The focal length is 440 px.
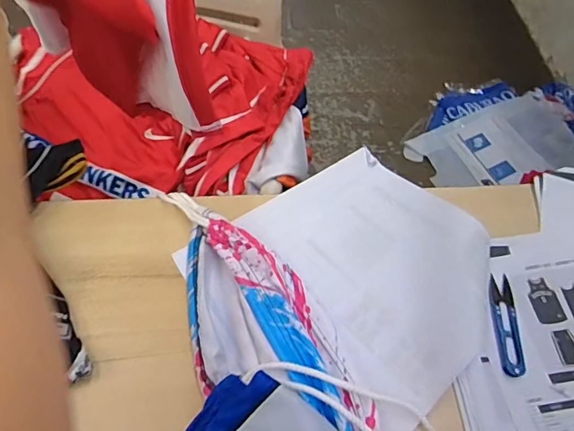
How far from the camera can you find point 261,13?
74.1cm

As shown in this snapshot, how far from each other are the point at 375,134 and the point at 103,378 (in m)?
1.32

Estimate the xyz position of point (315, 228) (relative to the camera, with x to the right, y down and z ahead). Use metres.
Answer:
(0.033, 0.015, 0.517)

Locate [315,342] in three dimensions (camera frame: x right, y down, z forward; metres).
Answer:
(0.029, 0.129, 0.452)

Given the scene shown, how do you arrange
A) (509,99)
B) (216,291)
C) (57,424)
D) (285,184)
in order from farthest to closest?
1. (509,99)
2. (285,184)
3. (216,291)
4. (57,424)

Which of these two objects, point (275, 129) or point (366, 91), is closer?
point (275, 129)

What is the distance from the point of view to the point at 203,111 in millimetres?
513

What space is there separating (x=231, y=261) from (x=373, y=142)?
3.898 ft

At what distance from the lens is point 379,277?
1.605ft

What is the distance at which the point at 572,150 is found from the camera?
147.7 centimetres

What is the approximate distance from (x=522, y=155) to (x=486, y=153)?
0.11 m

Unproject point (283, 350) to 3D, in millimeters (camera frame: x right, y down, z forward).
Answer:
(-4, 131, 431)

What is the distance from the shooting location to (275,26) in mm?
754

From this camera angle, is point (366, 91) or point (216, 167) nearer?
point (216, 167)

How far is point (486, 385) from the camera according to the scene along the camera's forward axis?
442 millimetres

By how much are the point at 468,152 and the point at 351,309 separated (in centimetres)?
120.4

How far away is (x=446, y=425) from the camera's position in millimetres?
425

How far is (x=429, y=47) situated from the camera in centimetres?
195.2

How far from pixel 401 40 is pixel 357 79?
0.41 metres

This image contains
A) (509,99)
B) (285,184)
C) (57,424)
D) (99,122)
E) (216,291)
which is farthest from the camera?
(509,99)

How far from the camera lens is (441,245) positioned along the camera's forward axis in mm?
479

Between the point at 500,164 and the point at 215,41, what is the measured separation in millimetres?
1118

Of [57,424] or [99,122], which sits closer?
[57,424]
